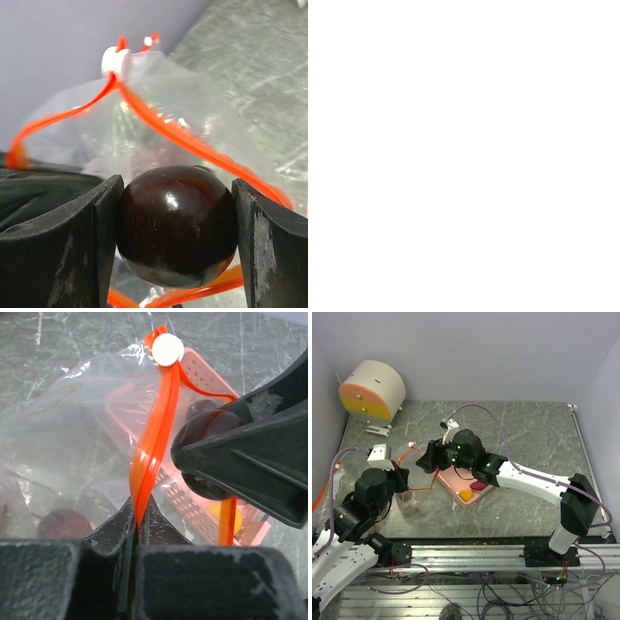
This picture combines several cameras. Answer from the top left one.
From this photo, how wide is the dark grape at x=172, y=215 (centimetres)?
approx. 5.7 cm

What's the depth to the dark grape at x=172, y=215 (centimetres)?
approx. 11.2 cm

